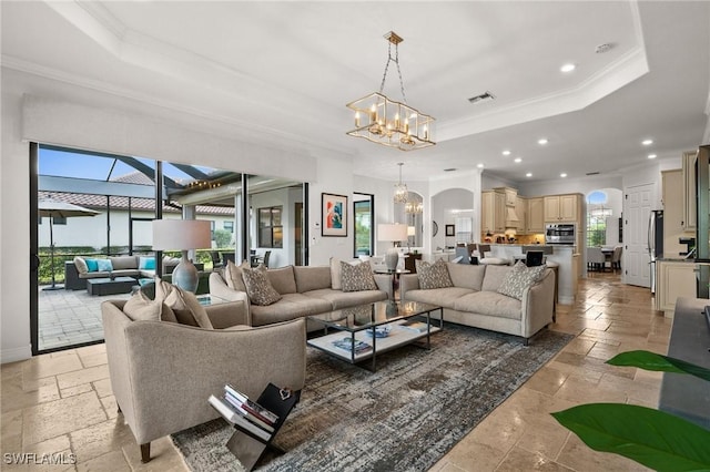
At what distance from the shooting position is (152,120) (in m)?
4.29

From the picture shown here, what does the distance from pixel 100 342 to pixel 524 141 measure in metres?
6.66

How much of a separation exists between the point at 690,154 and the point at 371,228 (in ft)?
21.4

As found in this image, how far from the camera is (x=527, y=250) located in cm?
666

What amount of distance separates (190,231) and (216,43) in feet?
6.05

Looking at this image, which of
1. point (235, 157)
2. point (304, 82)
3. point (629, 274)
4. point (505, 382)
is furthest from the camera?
point (629, 274)

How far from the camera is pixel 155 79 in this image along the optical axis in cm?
359

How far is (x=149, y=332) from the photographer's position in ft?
5.88

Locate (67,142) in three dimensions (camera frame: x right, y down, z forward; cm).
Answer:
(-309, -101, 371)

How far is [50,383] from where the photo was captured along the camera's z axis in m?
2.91

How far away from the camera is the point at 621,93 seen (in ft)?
12.9

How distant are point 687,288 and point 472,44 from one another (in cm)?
450

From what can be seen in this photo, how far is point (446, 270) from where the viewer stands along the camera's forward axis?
5008 millimetres

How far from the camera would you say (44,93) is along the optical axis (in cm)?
359

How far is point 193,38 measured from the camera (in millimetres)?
3277

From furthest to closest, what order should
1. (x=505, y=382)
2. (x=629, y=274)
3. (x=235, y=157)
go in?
1. (x=629, y=274)
2. (x=235, y=157)
3. (x=505, y=382)

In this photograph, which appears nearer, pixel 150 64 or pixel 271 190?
pixel 150 64

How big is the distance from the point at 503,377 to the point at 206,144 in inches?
179

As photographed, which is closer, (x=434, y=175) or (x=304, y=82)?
(x=304, y=82)

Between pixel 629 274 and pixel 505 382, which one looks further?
pixel 629 274

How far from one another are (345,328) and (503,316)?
1932 millimetres

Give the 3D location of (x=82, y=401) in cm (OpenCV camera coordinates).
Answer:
(-205, 125, 260)

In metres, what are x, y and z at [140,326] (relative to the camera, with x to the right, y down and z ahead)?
(-1.10, 0.46, 1.77)
